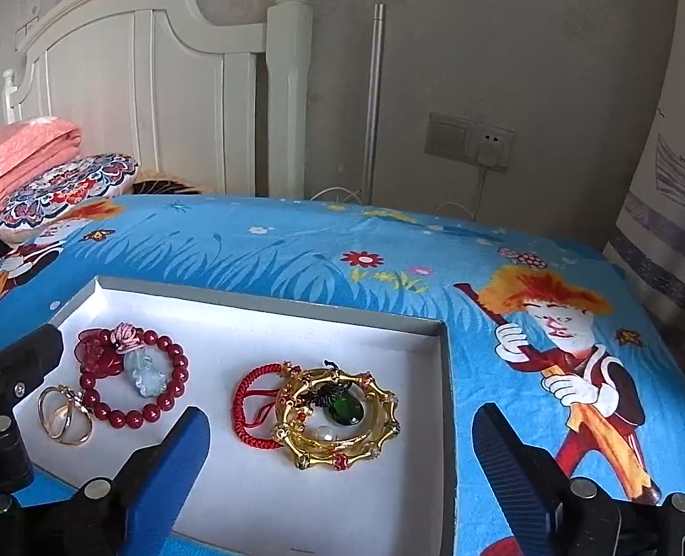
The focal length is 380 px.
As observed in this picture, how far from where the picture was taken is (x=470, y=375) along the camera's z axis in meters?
0.256

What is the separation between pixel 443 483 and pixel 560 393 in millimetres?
137

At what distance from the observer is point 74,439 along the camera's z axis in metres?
0.180

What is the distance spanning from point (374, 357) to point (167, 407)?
143mm

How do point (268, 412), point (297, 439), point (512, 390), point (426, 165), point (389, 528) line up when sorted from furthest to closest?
point (426, 165) → point (512, 390) → point (268, 412) → point (297, 439) → point (389, 528)

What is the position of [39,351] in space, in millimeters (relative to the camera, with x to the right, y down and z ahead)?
(-111, 24, 105)

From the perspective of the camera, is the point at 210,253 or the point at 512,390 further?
the point at 210,253

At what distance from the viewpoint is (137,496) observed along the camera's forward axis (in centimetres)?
6.0

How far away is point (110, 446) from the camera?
183mm

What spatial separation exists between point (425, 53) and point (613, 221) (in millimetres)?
515

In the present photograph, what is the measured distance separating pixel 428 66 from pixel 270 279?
0.575m

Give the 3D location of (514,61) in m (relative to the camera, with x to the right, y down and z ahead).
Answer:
(0.325, -0.424, 0.591)

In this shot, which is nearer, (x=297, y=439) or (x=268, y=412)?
(x=297, y=439)

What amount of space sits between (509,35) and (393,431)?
0.727m

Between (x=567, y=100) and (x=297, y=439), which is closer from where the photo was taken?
(x=297, y=439)

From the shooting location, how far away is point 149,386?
0.214 meters

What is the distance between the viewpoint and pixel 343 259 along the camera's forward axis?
38.3cm

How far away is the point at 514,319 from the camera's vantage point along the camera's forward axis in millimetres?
315

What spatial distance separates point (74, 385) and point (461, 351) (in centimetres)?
29.1

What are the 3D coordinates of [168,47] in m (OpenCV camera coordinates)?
(-0.434, -0.596, 0.761)

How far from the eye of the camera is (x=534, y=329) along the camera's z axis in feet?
0.995

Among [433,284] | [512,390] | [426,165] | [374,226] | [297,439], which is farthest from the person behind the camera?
[426,165]

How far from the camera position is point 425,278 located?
0.364 metres
